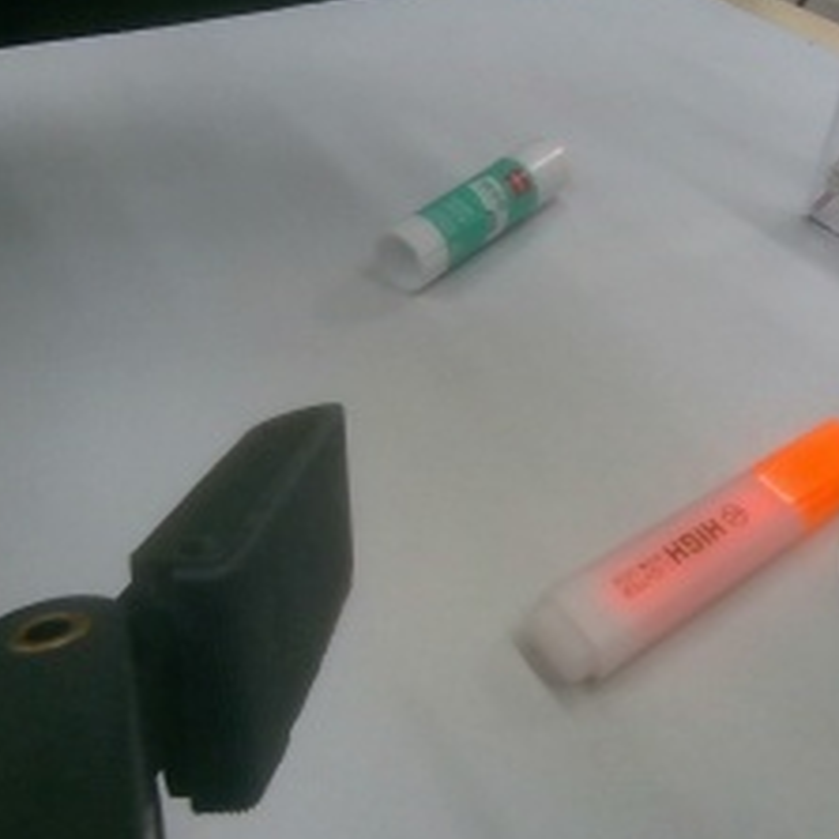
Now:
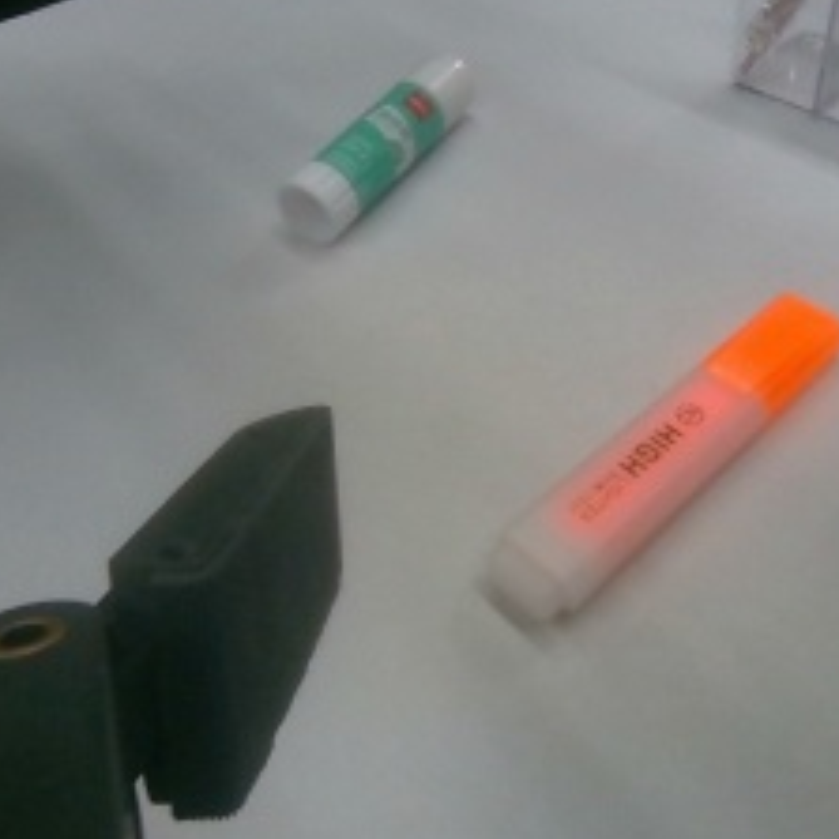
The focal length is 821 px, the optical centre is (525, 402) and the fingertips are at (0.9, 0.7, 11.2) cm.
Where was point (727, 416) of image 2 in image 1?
[769, 523]
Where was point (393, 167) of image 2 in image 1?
[484, 233]
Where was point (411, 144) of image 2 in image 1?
[505, 215]
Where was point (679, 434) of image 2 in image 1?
[722, 531]
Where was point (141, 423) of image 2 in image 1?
[214, 426]
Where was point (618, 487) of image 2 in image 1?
[661, 569]
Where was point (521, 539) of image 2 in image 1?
[562, 601]
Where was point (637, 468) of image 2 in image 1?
[680, 555]
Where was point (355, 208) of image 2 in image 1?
[444, 264]
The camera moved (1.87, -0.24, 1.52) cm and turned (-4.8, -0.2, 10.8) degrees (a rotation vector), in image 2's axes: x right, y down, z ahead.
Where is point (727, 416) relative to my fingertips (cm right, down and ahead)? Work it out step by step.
In image 1: (769, 523)
Lens distortion: small
With the camera's turn undone = (769, 523) rotated by (4.8, 0.2, -10.8) degrees = (782, 406)
Shift in x = 782 - 727 = 55 px
Pixels from centre = 782 - 525 = 257 px
Depth = (focal length · move right - pixels from centre · move ahead) / shift = (821 · 1.87 - 257 · 1.52) / 55 = (1535.27 - 390.64) / 55 = 1144.63 / 55 = 20.8 cm
Right of the camera = (x - centre x) · depth / focal length = (727 - 525) · 20.8 / 821 = 5.1 cm
Down from the camera = (y - centre y) · depth / focal length = (416 - 402) · 20.8 / 821 = 0.4 cm
From the fingertips = (right, down, depth) - fingertips = (5.1, 0.4, 20.8) - (0.9, 0.7, 11.2) = (4.2, -0.3, 9.6) cm
Between the fingers? no
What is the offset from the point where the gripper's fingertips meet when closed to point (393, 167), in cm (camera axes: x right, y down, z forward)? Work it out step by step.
In image 1: (484, 233)
Lens distortion: small
With the camera's turn undone = (484, 233) rotated by (4.8, 0.2, -10.8) degrees = (448, 171)
Shift in x = 448 - 393 = 55 px
Pixels from centre = 448 - 525 = -77 px
Depth = (focal length · move right - pixels from centre · move ahead) / shift = (821 · 1.87 - (-77) · 1.52) / 55 = (1535.27 - (-117.04)) / 55 = 1652.31 / 55 = 30.0 cm
Right of the camera = (x - centre x) · depth / focal length = (393 - 525) · 30.0 / 821 = -4.8 cm
Down from the camera = (y - centre y) · depth / focal length = (167 - 402) · 30.0 / 821 = -8.6 cm
From the fingertips = (right, down, depth) - fingertips = (-4.8, -8.6, 30.0) - (0.9, 0.7, 11.2) = (-5.7, -9.3, 18.8) cm
Between the fingers? no
